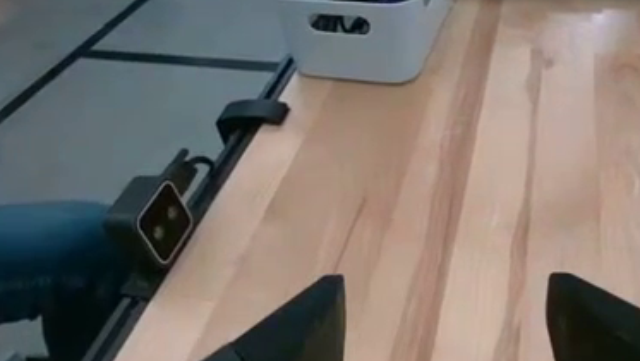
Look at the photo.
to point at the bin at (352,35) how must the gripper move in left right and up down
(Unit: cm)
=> Translate 4.2 cm left and 2.0 cm up.
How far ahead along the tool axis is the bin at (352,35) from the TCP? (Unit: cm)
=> Something like 39.7 cm.
